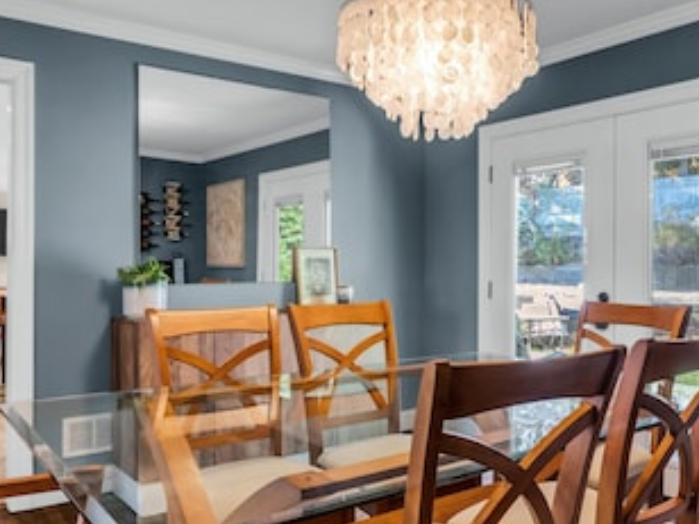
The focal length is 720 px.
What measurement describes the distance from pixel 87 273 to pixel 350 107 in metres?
1.86

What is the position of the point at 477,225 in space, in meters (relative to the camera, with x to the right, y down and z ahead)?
(0.78, -0.22, 4.36)

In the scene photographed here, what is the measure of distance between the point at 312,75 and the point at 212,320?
2.21 meters

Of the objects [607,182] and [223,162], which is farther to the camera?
[223,162]

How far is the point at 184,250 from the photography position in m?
4.09

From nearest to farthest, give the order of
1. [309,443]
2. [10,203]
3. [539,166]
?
[309,443] < [10,203] < [539,166]

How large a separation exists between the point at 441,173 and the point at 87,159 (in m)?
2.17

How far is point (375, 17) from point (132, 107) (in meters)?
1.97

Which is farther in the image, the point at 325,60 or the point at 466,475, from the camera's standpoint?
the point at 325,60

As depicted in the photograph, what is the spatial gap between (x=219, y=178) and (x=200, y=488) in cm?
295

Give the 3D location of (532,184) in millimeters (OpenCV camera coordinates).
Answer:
(1040, -438, 4062)

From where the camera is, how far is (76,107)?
351 centimetres

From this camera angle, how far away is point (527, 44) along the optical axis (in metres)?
2.20

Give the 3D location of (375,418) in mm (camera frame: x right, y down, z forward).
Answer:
(87, 514, 2353)

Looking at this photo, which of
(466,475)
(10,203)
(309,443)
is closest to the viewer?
(466,475)

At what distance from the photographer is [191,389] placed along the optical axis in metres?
2.61

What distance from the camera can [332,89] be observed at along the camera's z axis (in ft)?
14.3

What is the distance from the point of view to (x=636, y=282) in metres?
3.49

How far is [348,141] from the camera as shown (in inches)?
174

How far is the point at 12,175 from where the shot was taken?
3355mm

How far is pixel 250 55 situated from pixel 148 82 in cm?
60

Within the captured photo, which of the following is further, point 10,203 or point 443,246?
point 443,246

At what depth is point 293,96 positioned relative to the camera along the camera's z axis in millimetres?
4239
